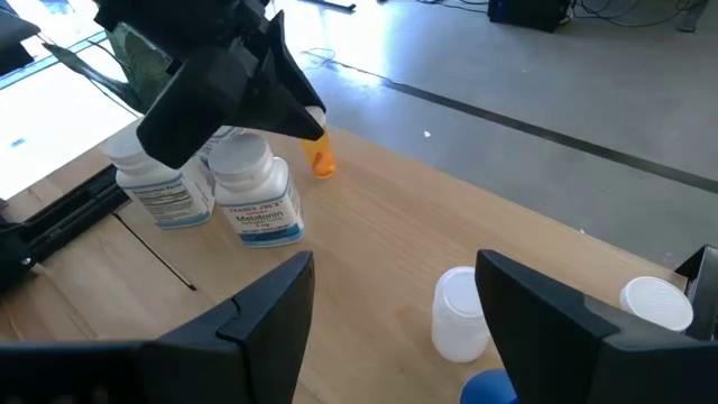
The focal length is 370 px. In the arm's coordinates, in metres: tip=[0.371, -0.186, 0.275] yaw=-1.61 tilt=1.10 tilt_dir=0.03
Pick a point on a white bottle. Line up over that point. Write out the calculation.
White bottle: pixel (460, 318)
Where the gripper would land: (419, 391)
Error right in the picture: about 0.022 m
Error up in the picture: about 0.016 m
Picture right, in the arm's axes = (cos(yaw), sin(yaw)) = (cos(-1.61), sin(-1.61)) = (-0.039, -0.999)
Picture up, in the arm's axes = (-sin(yaw), cos(yaw)) = (0.999, -0.039)
Move = error right * picture right + error up * picture up = 0.022 * (-0.039, -0.999) + 0.016 * (0.999, -0.039) = (0.015, -0.023) m
Goal = tip + move = (0.371, -0.186) + (0.015, -0.023) = (0.386, -0.209) m
Distance to move = sqrt(0.015^2 + (-0.023)^2) = 0.027 m
Already lined up (within 0.02 m)? 0.027 >= 0.02, so no
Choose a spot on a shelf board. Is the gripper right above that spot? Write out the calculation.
Shelf board: pixel (325, 236)
Where the gripper would land: (419, 391)
Error right in the picture: about -0.061 m
Error up in the picture: about 0.112 m
Picture right, in the arm's axes = (cos(yaw), sin(yaw)) = (cos(-1.61), sin(-1.61)) = (-0.039, -0.999)
Picture up, in the arm's axes = (-sin(yaw), cos(yaw)) = (0.999, -0.039)
Move = error right * picture right + error up * picture up = -0.061 * (-0.039, -0.999) + 0.112 * (0.999, -0.039) = (0.114, 0.057) m
Goal = tip + move = (0.371, -0.186) + (0.114, 0.057) = (0.485, -0.129) m
Distance to move = sqrt(0.114^2 + 0.057^2) = 0.127 m
Lined up (within 0.02 m)? 0.127 >= 0.02, so no
